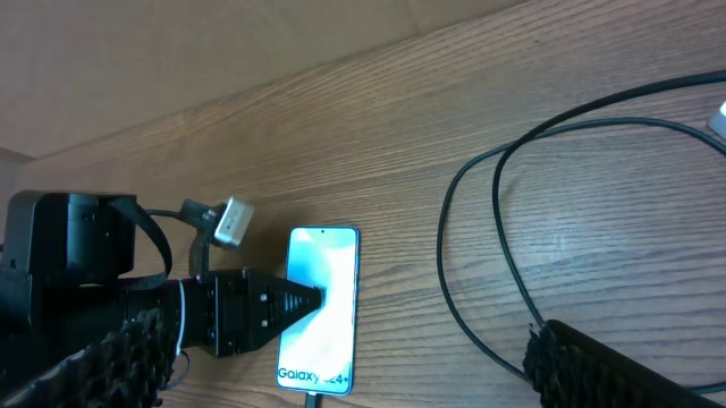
(1) How far are the tips of the gripper jaws from the phone?
Solution: 29.2 cm
